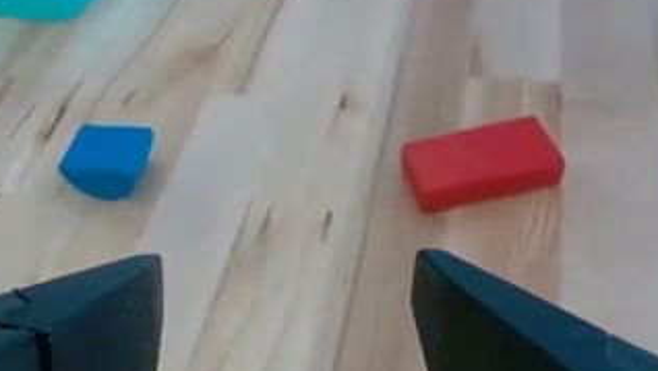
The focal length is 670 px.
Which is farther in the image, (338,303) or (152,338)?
(338,303)

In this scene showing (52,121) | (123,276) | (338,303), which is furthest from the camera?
(52,121)

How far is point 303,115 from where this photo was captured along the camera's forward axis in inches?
13.55

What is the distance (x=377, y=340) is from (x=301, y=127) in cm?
12.2

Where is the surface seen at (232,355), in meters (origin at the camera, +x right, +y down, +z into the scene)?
(-0.038, 0.065, 0.257)

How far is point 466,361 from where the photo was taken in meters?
0.09

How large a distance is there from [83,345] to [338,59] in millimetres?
316

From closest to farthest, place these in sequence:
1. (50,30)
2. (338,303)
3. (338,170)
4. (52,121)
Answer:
(338,303) → (338,170) → (52,121) → (50,30)

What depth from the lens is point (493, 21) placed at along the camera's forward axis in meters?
0.38

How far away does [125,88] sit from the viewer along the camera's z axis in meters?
0.37

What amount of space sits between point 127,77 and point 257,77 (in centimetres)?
7.7

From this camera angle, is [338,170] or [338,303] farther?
[338,170]

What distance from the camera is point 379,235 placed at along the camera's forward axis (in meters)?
0.29

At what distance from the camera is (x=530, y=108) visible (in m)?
0.34

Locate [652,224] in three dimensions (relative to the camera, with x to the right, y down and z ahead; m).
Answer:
(0.127, 0.015, 0.290)

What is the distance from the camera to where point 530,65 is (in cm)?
35.8

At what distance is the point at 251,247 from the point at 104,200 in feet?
0.26

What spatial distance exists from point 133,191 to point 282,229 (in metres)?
0.08

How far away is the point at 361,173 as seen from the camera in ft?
1.04

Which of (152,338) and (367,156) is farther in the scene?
(367,156)

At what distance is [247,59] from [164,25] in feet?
0.22

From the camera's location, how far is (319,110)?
0.35m

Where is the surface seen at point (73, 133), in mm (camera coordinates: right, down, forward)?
(-138, -28, 345)
